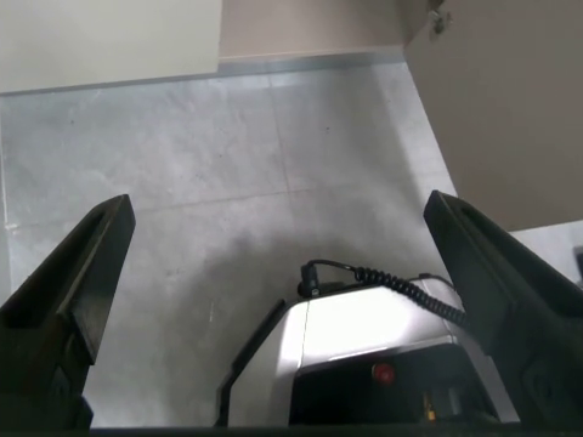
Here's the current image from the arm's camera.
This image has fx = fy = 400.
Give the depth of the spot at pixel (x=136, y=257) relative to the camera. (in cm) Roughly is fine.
75 cm
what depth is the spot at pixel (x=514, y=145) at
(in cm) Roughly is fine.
66 cm
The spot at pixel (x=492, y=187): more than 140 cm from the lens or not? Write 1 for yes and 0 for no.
0
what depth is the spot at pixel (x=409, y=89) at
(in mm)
957 mm
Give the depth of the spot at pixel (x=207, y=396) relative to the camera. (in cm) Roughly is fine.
73 cm
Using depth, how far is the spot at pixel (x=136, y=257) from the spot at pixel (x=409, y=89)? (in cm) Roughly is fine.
72 cm
